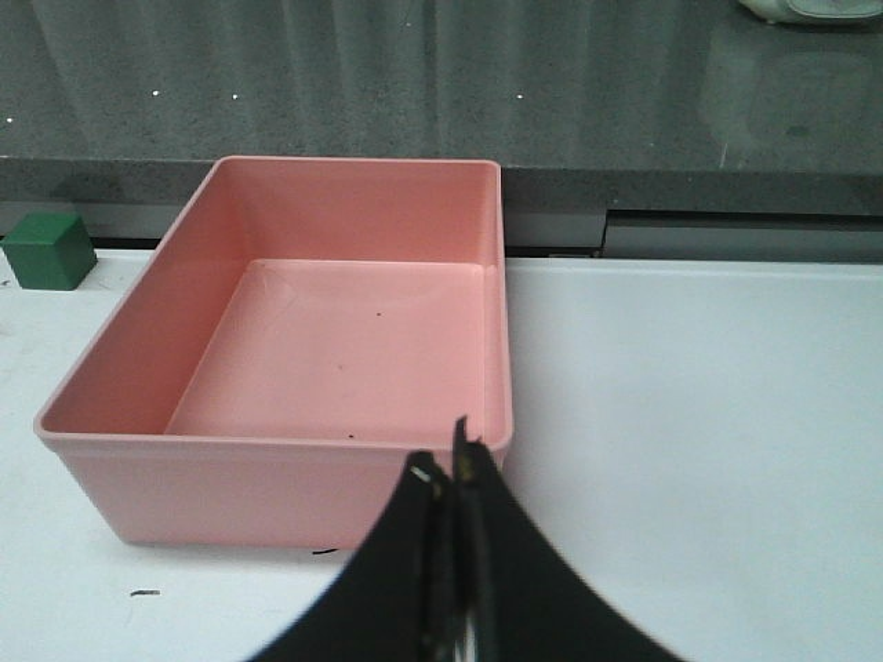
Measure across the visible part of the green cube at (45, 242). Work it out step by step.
Physical size ≈ 7.3 cm
Edge pixels: (32, 214), (68, 289)
Size in the image = √((68 − 32)² + (289 − 214)²) = 83 px
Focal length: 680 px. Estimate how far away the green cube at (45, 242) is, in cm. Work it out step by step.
Depth = focal length × physical size / size in the image = 680 × 7.3 / 83 = 59.8 cm
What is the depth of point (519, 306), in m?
0.583
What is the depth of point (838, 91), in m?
0.726
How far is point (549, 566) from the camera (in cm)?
7.8
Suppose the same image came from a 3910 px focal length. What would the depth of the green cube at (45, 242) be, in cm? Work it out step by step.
Depth = focal length × physical size / size in the image = 3910 × 7.3 / 83 = 343.9 cm
